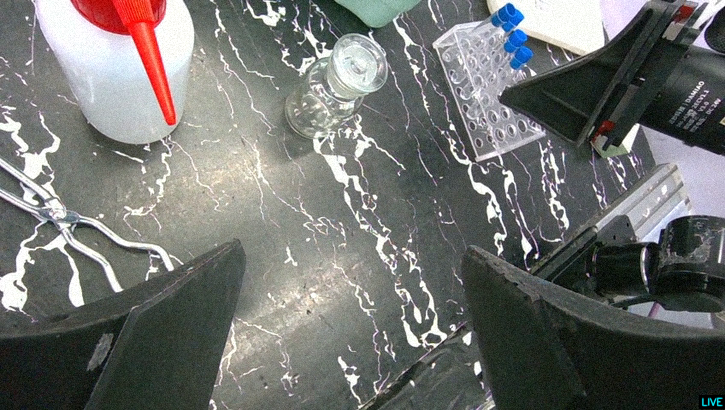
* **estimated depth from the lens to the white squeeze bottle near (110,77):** 0.158 m.
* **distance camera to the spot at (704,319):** 0.543 m.
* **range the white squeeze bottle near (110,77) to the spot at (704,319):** 0.766 m.
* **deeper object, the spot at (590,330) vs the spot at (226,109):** The spot at (226,109).
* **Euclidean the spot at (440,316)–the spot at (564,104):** 0.205 m.
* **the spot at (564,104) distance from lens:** 0.281 m.
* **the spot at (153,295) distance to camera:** 0.090 m.
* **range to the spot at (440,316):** 0.338 m.
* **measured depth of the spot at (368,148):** 0.327 m.
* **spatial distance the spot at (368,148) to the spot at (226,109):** 0.122 m.
